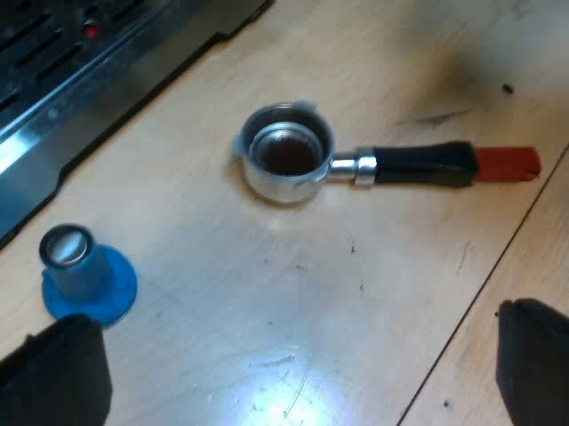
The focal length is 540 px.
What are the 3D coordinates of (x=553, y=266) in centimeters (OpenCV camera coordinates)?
(17.8, 2.8, 37.1)

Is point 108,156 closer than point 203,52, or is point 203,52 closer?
point 108,156

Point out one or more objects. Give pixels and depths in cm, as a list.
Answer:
- pale wooden table (293, 311): 33.1 cm
- smooth black handle (422, 164): 36.0 cm

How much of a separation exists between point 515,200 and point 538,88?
0.372ft

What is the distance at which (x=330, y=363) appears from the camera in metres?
0.321

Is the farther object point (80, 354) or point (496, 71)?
point (496, 71)

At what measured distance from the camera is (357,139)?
393 millimetres

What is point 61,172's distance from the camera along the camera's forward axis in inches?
13.69

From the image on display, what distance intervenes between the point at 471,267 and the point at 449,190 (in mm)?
59

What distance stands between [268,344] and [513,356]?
0.715 ft

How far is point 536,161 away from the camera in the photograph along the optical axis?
375 millimetres

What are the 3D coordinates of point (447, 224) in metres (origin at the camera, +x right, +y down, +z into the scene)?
(0.108, -0.002, 0.373)

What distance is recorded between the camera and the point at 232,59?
1.337 feet

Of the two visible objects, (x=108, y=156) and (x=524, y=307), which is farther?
(x=108, y=156)

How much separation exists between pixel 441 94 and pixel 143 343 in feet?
0.941

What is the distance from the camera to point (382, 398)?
0.317 m

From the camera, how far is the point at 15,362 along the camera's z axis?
92mm

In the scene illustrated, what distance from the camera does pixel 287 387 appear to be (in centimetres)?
31.2
